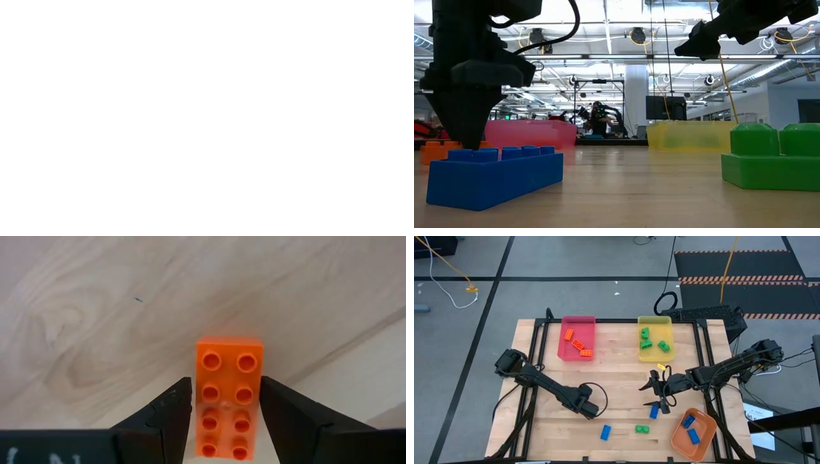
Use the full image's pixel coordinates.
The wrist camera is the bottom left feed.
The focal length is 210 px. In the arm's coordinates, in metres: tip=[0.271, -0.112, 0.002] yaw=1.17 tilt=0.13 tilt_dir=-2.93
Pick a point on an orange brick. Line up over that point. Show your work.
Orange brick: pixel (229, 372)
Spot straight below the gripper: (223, 388)
Gap right in the image ≈ 0.003 m
Gap up in the image ≈ 0.012 m
Image right, in the arm's axes = (cos(yaw), sin(yaw)) = (cos(1.17), sin(1.17)) = (0.390, 0.921)
Image up, in the arm's axes = (-sin(yaw), cos(yaw)) = (-0.921, 0.390)
Move = gap right × image right + gap up × image up = 0.003 × (0.390, 0.921) + 0.012 × (-0.921, 0.390) = (-0.010, 0.007) m
Goal = tip + move = (0.271, -0.112) + (-0.010, 0.007) = (0.261, -0.105) m
Length of the move = √((-0.010)² + 0.007²) = 0.012 m
Lined up before moving (within 0.02 m)? 0.012 < 0.02, so yes
